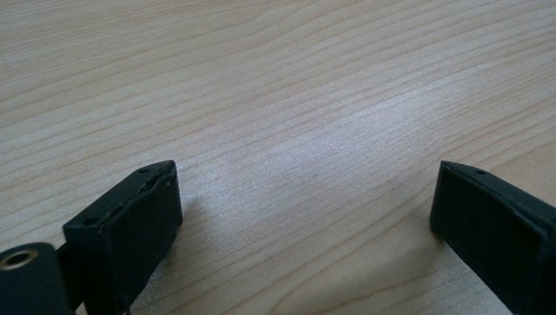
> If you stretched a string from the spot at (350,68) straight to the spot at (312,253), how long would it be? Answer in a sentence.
As the crow flies, the spot at (350,68) to the spot at (312,253) is 3.3 in.
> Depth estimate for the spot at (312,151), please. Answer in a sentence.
In this image, the depth of the spot at (312,151) is roughly 4.4 in.
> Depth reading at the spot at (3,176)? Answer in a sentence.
The image puts the spot at (3,176) at a depth of 4.2 in.
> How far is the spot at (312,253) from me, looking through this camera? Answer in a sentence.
Looking through the camera, the spot at (312,253) is about 3.7 in away.
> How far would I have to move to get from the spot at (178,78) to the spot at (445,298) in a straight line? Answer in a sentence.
Going straight from the spot at (178,78) to the spot at (445,298) covers 5.2 in.
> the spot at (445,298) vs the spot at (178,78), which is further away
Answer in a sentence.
Between the spot at (445,298) and the spot at (178,78), the greater distance from the camera belongs to the spot at (178,78).
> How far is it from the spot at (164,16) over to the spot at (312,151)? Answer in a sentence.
A straight line from the spot at (164,16) to the spot at (312,151) would be 4.2 in long.
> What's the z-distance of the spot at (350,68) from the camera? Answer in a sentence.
Judging by eye, the spot at (350,68) is 5.2 in from the camera.
